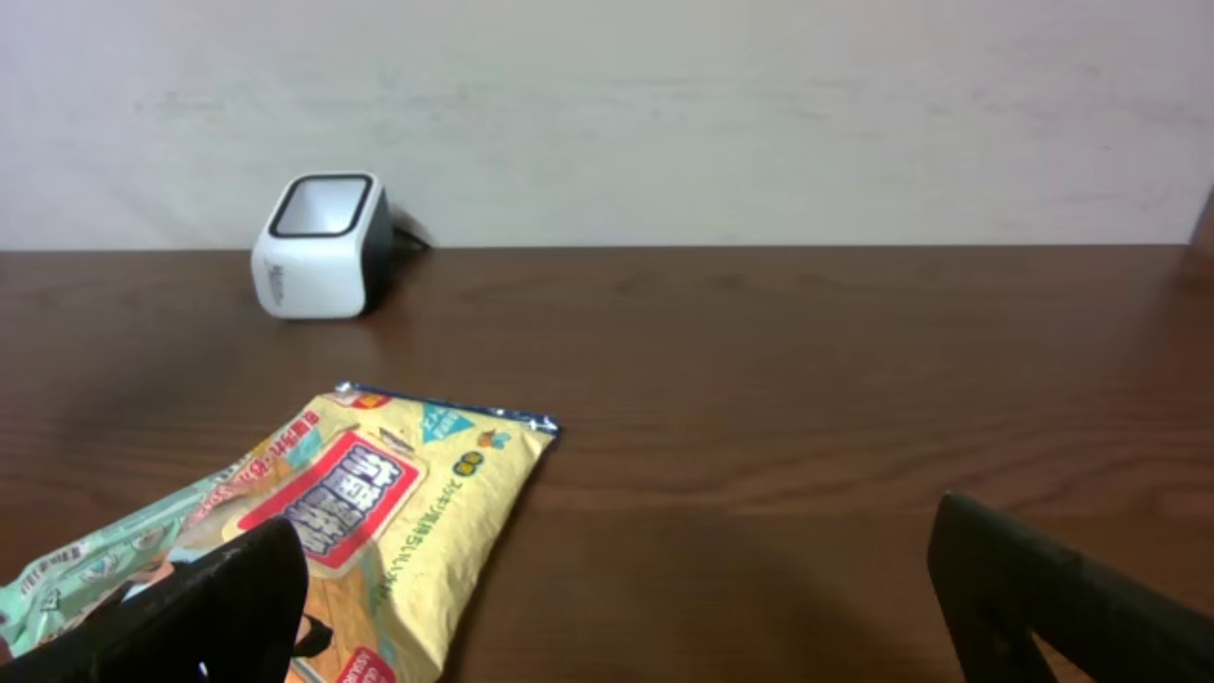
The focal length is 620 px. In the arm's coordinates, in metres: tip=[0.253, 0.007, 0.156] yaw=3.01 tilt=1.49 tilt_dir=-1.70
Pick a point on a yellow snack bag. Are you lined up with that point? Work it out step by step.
Yellow snack bag: at (389, 473)
Going straight down, the gripper lands: below the image
Gap right in the image ≈ -0.104 m
Gap up in the image ≈ 0.157 m
Image right, in the arm's axes = (cos(yaw), sin(yaw)) = (cos(3.01), sin(3.01)) = (-0.991, 0.131)
Image up, in the arm's axes = (-sin(yaw), cos(yaw)) = (-0.131, -0.991)
Move = gap right × image right + gap up × image up = -0.104 × (-0.991, 0.131) + 0.157 × (-0.131, -0.991) = (0.082, -0.169) m
Target = tip + move = (0.253, 0.007) + (0.082, -0.169) = (0.335, -0.162) m
Distance to move = √(0.082² + (-0.169)²) = 0.188 m
Lined up (within 0.02 m)? 0.188 ≥ 0.02, so no
